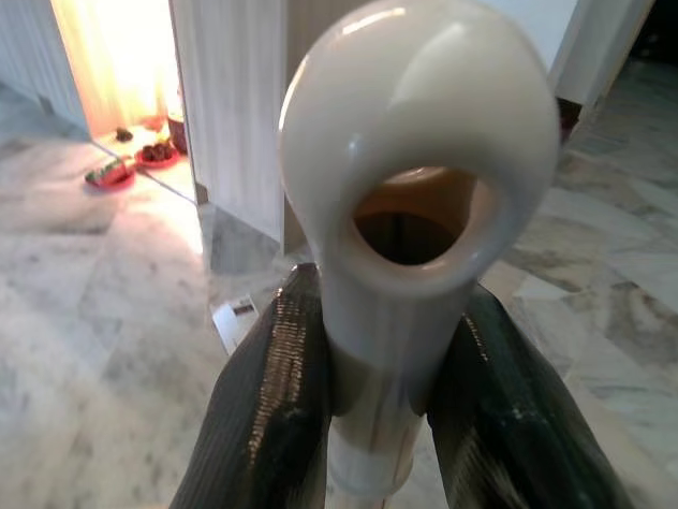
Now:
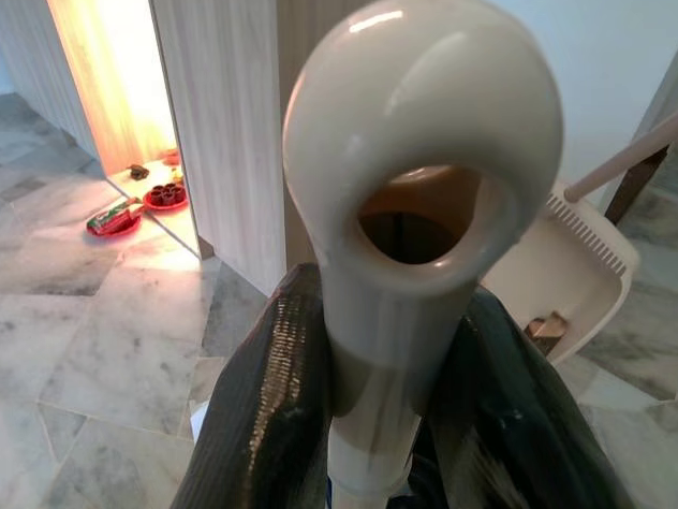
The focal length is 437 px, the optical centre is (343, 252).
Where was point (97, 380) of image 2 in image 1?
[125, 295]
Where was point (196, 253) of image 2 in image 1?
[192, 200]
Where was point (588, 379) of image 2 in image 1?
[520, 281]
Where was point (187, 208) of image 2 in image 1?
[179, 162]
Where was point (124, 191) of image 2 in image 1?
[112, 151]
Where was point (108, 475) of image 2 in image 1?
[152, 356]
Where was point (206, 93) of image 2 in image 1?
[217, 49]
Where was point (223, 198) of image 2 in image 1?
[226, 141]
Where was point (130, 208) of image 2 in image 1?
[125, 164]
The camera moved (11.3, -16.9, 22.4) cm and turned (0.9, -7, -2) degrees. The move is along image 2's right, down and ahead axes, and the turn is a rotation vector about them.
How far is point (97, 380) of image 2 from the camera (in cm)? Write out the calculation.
Same point in image 1: (125, 295)
Lens distortion: small
Corrected for the turn = (125, 295) rotated by (-0.9, 7, 2) degrees = (186, 293)
Disparity in x = 186 − 97 = 89 px
Pixels from centre = 186 − 343 = -157 px
Depth = (focal length × move right − pixels from centre × move ahead) ÷ disparity = (437 × 11.3 − (-157) × 22.4) ÷ 89 = (4938.1 − (-3516.8)) ÷ 89 = 8454.9 ÷ 89 = 95.0 cm
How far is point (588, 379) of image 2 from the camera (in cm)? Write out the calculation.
Same point in image 1: (520, 281)
Lens distortion: small
Corrected for the turn = (520, 281) rotated by (-0.9, 7, 2) degrees = (585, 297)
Disparity in y = 297 − 379 = -82 px
Pixels from centre = 297 − 252 = 45 px
Depth = (focal length × move down − pixels from centre × move ahead) ÷ disparity = (437 × (-16.9) − 45 × 22.4) ÷ (-82) = (-7385.3 − 1008) ÷ (-82) = -8393.3 ÷ (-82) = 102.4 cm
